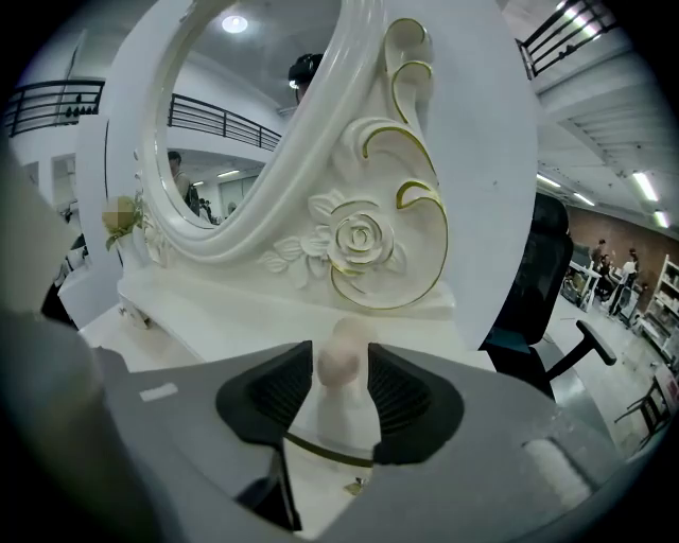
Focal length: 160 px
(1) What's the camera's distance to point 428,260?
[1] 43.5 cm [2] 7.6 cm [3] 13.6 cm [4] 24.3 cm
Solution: [3] 13.6 cm
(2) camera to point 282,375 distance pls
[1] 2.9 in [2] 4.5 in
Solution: [1] 2.9 in
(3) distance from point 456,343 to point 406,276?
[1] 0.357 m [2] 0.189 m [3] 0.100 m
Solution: [3] 0.100 m
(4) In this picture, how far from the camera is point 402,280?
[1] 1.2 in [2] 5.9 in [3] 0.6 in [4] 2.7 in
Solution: [2] 5.9 in
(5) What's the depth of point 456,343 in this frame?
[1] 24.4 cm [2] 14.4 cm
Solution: [2] 14.4 cm
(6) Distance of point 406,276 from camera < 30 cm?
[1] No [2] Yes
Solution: [2] Yes
